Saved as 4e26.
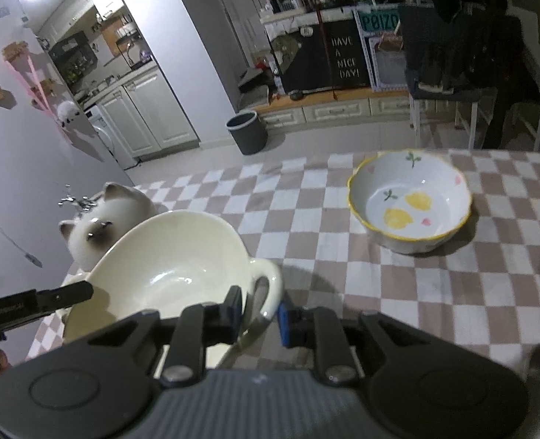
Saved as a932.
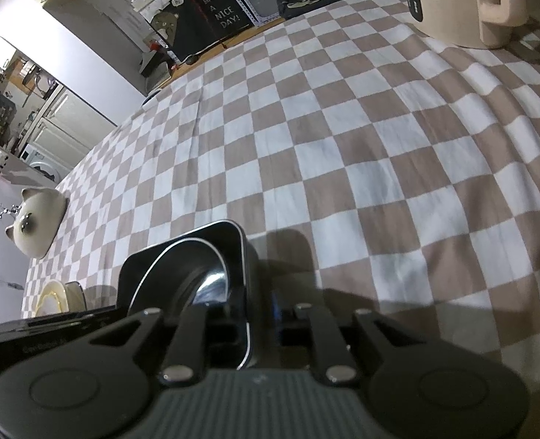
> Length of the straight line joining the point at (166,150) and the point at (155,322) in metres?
roughly 0.34 m
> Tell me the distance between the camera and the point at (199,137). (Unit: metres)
roughly 0.34 m
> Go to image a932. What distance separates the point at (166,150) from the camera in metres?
roughly 0.37 m
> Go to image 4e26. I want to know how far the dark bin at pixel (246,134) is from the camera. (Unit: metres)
roughly 1.89 m
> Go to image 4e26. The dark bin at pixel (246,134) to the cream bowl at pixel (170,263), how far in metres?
roughly 1.79 m
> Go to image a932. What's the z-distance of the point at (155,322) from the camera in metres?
roughly 0.08 m
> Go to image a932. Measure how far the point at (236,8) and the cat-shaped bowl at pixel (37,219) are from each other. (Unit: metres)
roughly 1.78 m
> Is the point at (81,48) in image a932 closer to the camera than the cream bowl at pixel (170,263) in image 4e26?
no
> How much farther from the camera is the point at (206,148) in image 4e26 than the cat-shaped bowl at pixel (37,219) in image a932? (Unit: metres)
1.89 m
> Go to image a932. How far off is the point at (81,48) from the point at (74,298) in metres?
roughly 2.10 m
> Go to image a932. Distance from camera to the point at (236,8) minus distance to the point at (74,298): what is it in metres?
roughly 1.21 m
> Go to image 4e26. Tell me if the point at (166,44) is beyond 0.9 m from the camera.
yes
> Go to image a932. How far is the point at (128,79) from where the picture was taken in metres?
roughly 1.75 m
